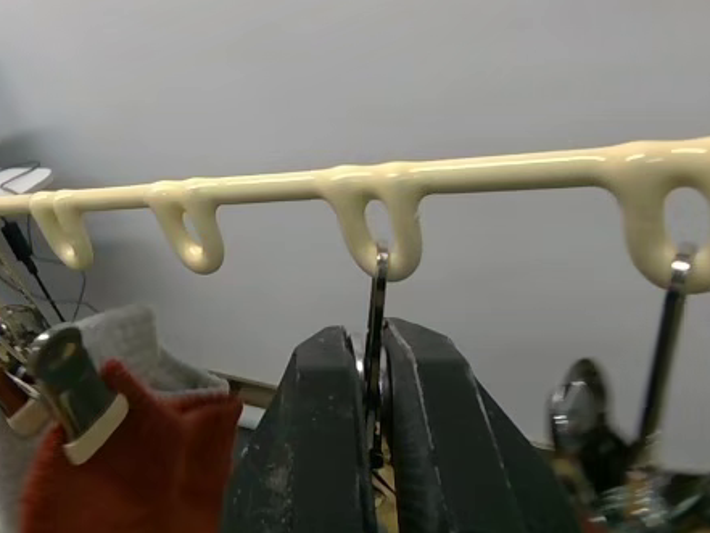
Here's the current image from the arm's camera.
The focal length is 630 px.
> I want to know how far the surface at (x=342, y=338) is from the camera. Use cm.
The depth is 9.3 cm.
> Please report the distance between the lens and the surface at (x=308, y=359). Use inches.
Approximately 3.4 in.
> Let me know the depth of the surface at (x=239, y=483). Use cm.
The camera is 6.8 cm from the surface at (x=239, y=483).
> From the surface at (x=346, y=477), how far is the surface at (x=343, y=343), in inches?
approx 1.1 in
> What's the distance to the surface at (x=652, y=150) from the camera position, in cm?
I'd estimate 10.0 cm.
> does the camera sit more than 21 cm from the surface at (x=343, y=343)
No
